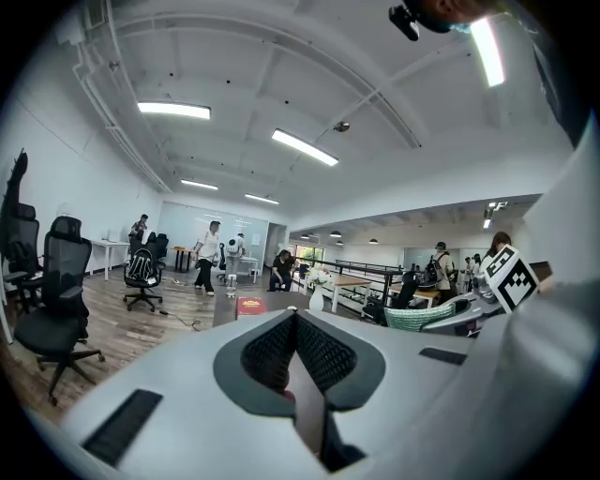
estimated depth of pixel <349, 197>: 3.54 m
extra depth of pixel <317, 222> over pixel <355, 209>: 1.30 m
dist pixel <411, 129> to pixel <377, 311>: 2.97 m
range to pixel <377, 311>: 1.64 m
